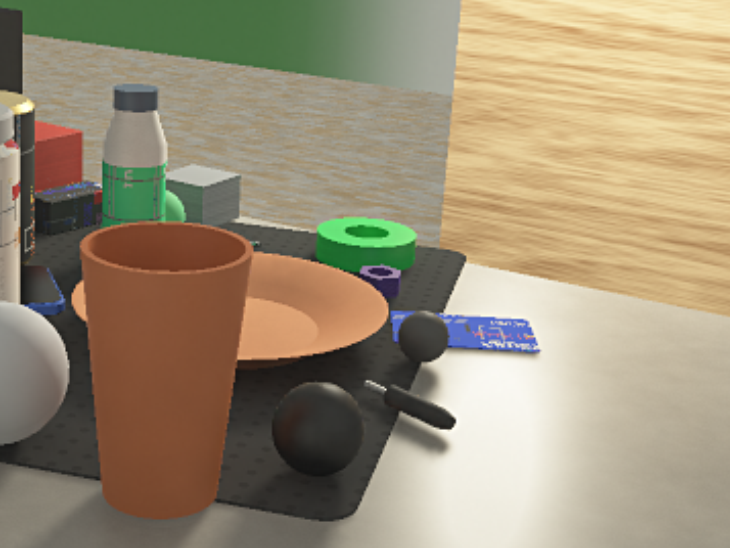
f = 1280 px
Question: Give me the range from the camera to the block @ (205, 195). A rough figure will do.
Answer: 94 cm.

Question: Range to the ball @ (424, 336)? A rough figure will do.
Answer: 72 cm.

Question: How far does the spot at pixel (487, 54) lie from the point of view of this shot? A rough figure will do.
Answer: 197 cm.

Question: Report the depth value at the card @ (481, 332). A rough figure will do.
Answer: 79 cm.

Question: i need the depth for the spot at pixel (367, 234)
A rough figure will do.
Answer: 93 cm.

Question: Please give distance of the ball @ (424, 336) from the card @ (481, 332). A rough figure will do.
Answer: 8 cm.

